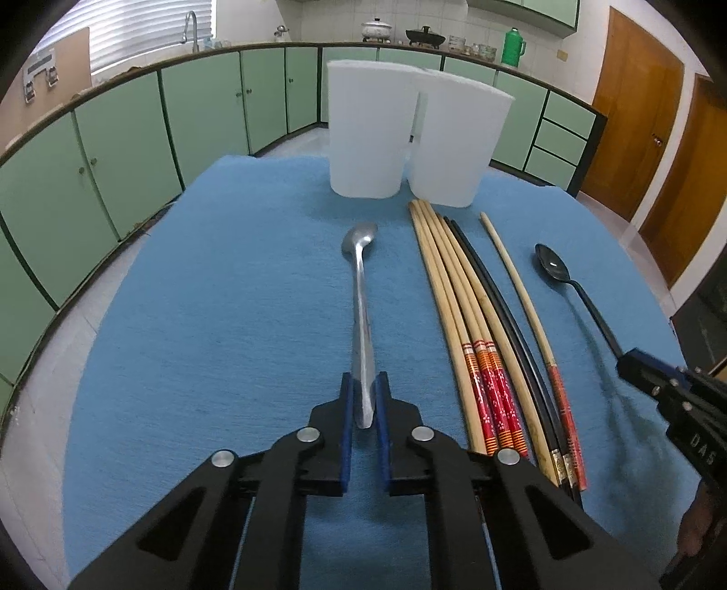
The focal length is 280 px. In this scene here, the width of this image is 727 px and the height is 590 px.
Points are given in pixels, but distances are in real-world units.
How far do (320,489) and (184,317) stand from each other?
0.137m

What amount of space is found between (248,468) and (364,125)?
0.220m

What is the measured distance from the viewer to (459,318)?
0.154m

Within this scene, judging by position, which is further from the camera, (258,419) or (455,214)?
(455,214)

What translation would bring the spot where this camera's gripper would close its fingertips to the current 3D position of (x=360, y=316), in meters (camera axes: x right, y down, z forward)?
(-0.001, -0.030, 0.021)

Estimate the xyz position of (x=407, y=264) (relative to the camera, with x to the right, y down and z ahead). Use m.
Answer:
(0.030, -0.030, 0.187)

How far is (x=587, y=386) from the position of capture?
0.134 metres

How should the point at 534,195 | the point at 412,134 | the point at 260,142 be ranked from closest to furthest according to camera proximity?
the point at 412,134 < the point at 534,195 < the point at 260,142

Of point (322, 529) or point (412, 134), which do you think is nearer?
point (322, 529)

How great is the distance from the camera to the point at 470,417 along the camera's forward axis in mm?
118

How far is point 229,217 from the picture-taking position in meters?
0.212

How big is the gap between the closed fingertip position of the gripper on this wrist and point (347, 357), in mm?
16

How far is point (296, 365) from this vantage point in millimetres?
136

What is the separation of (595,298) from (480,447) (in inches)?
7.36

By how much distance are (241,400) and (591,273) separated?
1.020 feet

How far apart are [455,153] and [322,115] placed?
2.270 m

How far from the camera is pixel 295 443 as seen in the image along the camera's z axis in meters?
0.073

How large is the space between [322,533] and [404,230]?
0.672 ft

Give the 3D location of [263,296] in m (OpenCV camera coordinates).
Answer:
(-0.061, -0.008, 0.162)

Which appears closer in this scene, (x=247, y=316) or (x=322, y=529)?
(x=322, y=529)

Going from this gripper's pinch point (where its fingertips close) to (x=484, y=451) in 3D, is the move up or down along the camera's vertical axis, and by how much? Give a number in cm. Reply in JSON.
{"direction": "down", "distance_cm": 3.1}

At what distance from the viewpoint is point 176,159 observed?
981 millimetres

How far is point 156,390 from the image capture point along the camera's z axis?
0.117 metres

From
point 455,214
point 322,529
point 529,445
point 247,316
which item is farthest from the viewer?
point 455,214

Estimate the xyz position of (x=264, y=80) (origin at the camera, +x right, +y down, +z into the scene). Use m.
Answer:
(-0.595, -1.373, 1.174)

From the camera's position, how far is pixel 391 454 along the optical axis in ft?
0.240

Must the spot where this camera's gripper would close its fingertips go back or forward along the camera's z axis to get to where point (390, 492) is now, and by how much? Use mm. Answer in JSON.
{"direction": "back", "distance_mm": 65}
